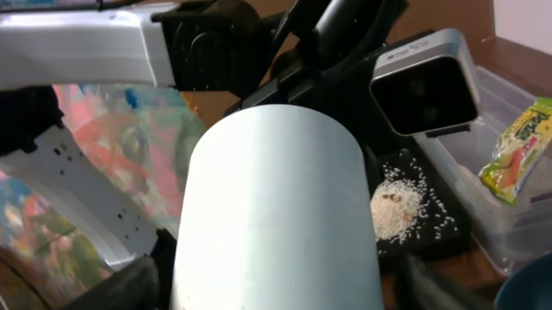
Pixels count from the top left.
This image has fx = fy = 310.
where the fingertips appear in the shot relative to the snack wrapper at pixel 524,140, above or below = Below.
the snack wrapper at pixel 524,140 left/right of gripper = Right.
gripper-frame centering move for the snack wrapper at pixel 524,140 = Right by 30 cm, down by 5 cm.
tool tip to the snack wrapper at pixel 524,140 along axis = 28 cm.
